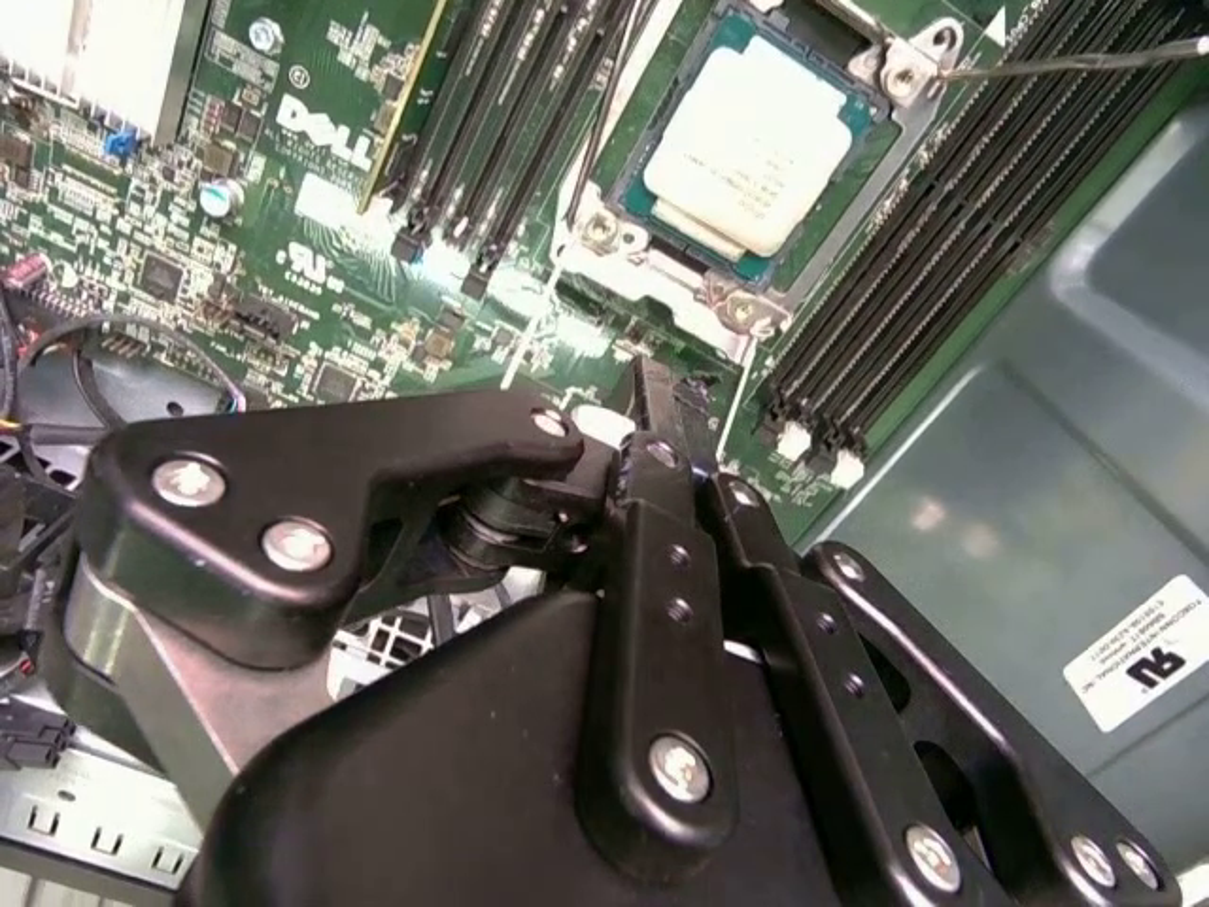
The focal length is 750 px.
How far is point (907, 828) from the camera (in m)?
0.068
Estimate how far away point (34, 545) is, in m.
0.192
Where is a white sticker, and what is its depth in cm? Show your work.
Pixel: (1157, 647)
Endpoints: (1120, 622), (1172, 686)
Size in pixels = √((1172 - 1120)² + (686 - 622)²) = 82 px
True size ≈ 1.5 cm
Distance from the camera = focal length × true size / size in pixels = 750 × 1.5 / 82 = 13.7 cm
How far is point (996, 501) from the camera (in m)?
0.190
